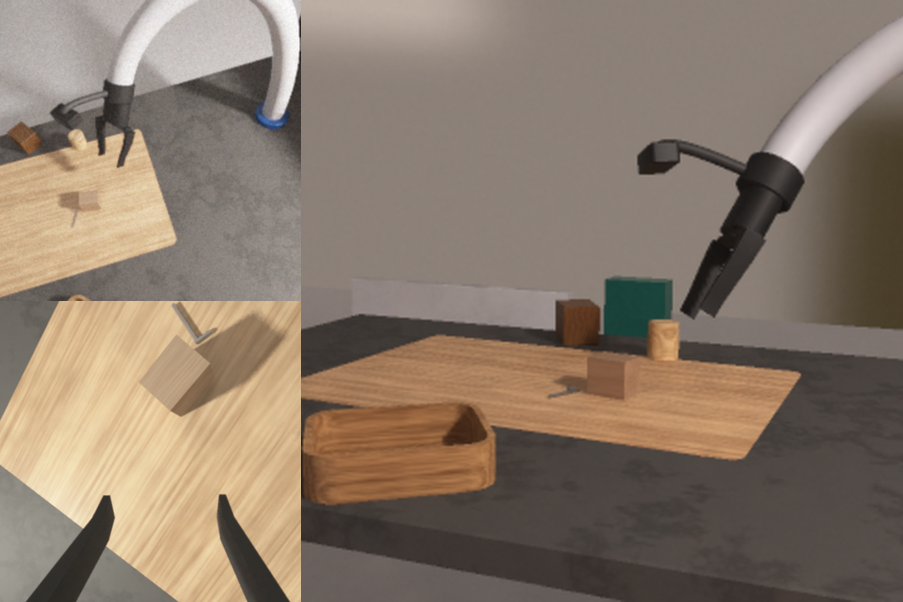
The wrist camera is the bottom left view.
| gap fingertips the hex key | 165 millimeters |
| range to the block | 201 millimeters |
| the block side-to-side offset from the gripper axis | right: 8 millimeters |
